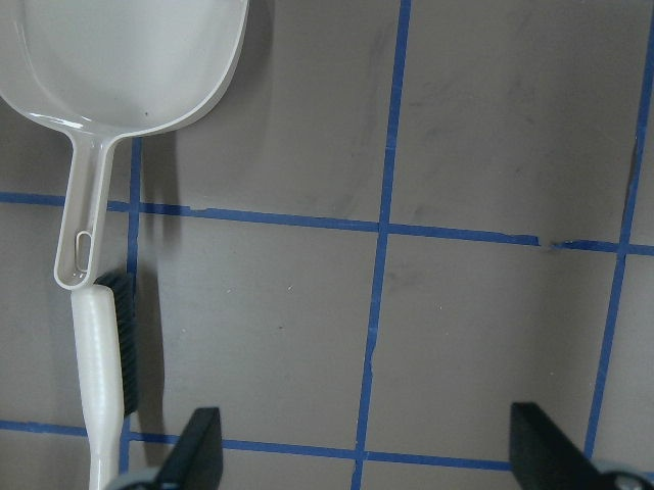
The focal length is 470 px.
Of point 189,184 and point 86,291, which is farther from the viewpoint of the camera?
point 189,184

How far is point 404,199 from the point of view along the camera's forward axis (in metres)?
0.466

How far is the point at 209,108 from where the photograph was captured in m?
0.440

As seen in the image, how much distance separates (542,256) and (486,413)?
17.3 cm

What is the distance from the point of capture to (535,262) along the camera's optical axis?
473 mm

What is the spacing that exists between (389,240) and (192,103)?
9.16 inches

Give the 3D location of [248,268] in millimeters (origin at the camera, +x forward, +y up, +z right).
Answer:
(474, -27, -85)

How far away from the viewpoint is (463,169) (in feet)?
1.515

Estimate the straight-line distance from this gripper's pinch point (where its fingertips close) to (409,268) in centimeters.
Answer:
32.3

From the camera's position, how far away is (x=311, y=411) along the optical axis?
19.37 inches

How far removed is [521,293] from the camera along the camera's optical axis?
1.566 ft

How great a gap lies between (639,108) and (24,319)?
646 millimetres

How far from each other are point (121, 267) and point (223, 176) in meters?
0.139

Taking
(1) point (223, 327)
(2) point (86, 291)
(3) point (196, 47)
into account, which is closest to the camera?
(2) point (86, 291)

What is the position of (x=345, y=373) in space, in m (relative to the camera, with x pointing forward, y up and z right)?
(0.487, -0.136, 0.013)

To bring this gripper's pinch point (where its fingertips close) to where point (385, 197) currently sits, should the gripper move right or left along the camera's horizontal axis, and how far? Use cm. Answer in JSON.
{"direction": "right", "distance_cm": 4.1}

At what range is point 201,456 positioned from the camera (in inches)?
4.80

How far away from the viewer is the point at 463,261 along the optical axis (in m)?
0.473

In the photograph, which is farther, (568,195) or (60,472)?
(60,472)

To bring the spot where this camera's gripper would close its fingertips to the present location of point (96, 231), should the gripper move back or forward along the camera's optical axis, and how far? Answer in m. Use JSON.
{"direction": "forward", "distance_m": 0.224}

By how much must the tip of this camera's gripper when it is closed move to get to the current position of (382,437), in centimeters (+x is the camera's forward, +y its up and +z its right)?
(33.6, -14.6, 4.1)

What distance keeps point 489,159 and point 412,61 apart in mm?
121

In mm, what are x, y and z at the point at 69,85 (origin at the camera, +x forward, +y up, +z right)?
(446, 149, -249)

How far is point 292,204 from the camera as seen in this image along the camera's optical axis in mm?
466

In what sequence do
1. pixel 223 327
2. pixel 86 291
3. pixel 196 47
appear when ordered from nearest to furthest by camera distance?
pixel 86 291, pixel 196 47, pixel 223 327

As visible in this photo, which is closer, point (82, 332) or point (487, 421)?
point (82, 332)

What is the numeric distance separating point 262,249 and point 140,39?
0.229m
